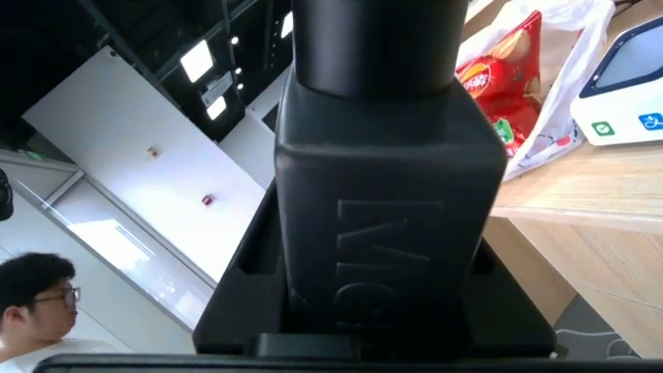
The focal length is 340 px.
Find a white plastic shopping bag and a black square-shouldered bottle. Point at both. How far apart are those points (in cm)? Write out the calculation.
White plastic shopping bag: pixel (576, 19), depth: about 43.6 cm
Black square-shouldered bottle: pixel (392, 155), depth: about 5.1 cm
Offset in the image plane: about 37.7 cm
Depth offset = 43.6 - 5.1 = 38.5 cm
Total distance = sqrt(offset in the image plane^2 + depth offset^2) = sqrt(37.7^2 + 38.5^2) = 53.9 cm
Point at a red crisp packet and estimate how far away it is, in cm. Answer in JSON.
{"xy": [498, 77], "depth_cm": 46.8}
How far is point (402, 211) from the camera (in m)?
0.06
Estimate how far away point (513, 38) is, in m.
0.46
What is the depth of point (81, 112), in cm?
310.8
